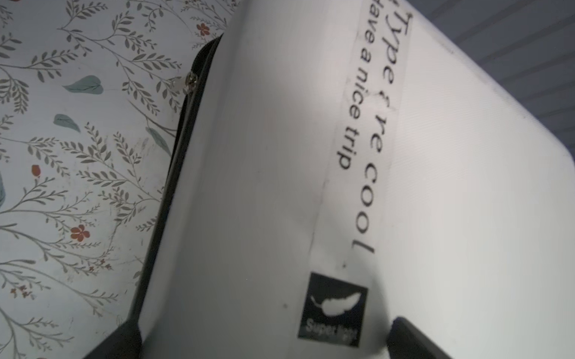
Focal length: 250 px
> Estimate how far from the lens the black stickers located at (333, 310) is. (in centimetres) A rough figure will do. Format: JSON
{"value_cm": 9}
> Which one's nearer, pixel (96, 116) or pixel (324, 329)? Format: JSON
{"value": "pixel (324, 329)"}
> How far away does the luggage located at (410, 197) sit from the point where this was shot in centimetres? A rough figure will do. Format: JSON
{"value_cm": 11}
